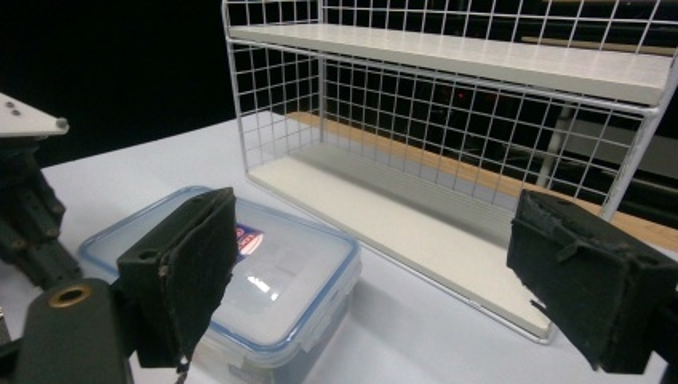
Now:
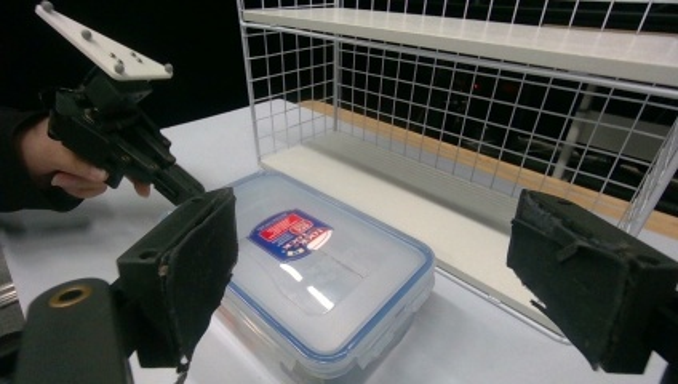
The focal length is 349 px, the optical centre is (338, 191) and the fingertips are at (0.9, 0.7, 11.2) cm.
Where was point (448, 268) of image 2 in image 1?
[429, 273]
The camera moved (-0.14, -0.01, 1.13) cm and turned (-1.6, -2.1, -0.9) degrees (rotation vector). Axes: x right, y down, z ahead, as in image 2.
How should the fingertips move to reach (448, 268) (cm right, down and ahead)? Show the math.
In image 1: (429, 273)
Lens distortion: small
Without the rotation = (429, 273) rotated by (1.6, 2.1, 0.9) degrees = (441, 265)
Parallax in x = 441 - 448 = -7 px, too small to triangulate
Depth by eye ≈ 31.4 cm
Right of the camera = (x - centre x) * depth / focal length = (448 - 338) * 31.4 / 349 = 9.9 cm
Down from the camera = (y - centre y) * depth / focal length = (268 - 191) * 31.4 / 349 = 6.9 cm
Offset = (right, down, depth) - fingertips = (9.9, 6.9, 31.4) - (0.9, 0.7, 11.2) = (9.0, 6.2, 20.2) cm
Between the fingers? no
